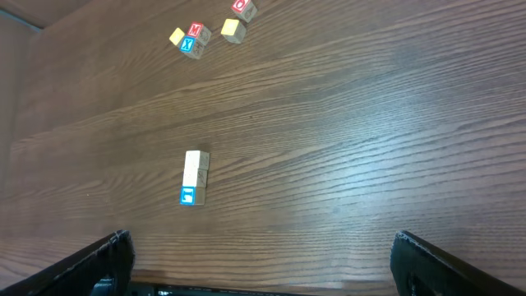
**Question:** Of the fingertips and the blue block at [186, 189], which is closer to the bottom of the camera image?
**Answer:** the fingertips

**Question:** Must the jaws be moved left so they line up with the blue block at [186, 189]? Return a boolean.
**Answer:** true

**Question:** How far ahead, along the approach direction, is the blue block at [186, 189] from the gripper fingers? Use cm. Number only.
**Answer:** 30.9

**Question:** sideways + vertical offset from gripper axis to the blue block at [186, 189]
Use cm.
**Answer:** left 12.7, down 18.2

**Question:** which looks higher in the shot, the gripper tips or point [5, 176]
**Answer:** point [5, 176]

